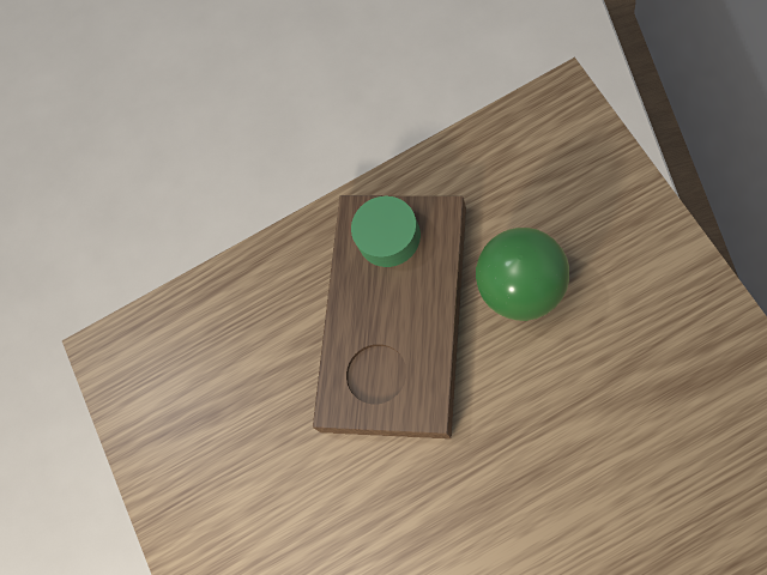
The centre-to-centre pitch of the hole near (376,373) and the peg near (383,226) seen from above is 4.2 inches.
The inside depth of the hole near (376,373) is 0.2 inches.
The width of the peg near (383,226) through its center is 1.9 inches.
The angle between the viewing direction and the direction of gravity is 22°.
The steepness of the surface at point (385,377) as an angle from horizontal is 0°.
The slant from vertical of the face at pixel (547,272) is 53°.
